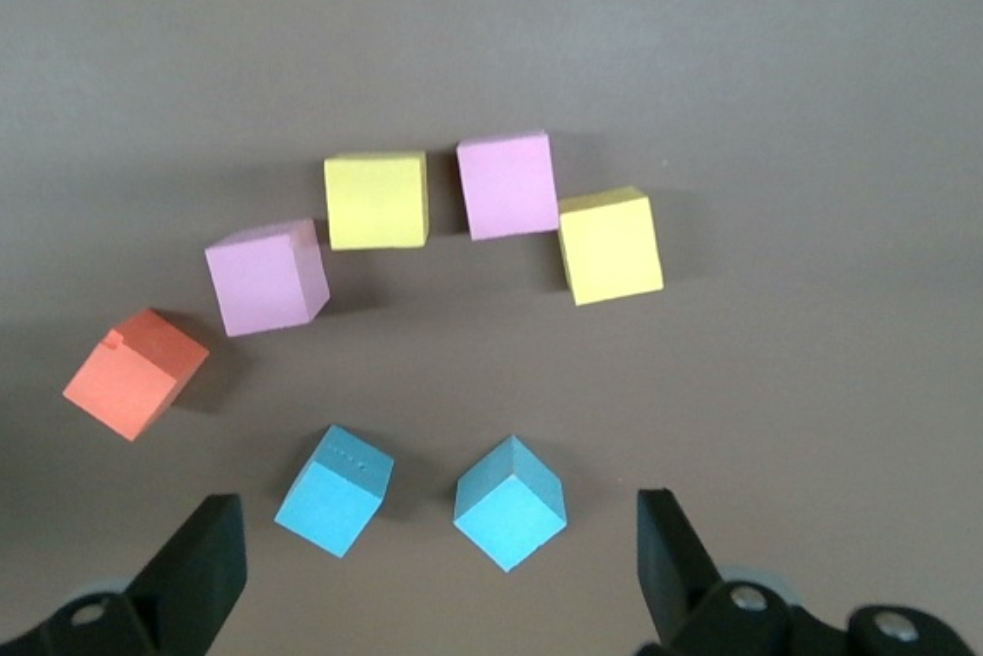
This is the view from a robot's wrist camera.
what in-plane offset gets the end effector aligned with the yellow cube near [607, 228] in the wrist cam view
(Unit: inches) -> 3.7 inches right, 1.8 inches up.
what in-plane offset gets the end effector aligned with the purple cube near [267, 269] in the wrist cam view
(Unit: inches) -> 5.2 inches left, 0.7 inches up.
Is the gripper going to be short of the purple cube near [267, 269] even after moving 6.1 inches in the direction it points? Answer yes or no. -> Yes.
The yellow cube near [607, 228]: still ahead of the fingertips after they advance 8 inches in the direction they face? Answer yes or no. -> Yes.
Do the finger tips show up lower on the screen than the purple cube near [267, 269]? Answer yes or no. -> Yes.
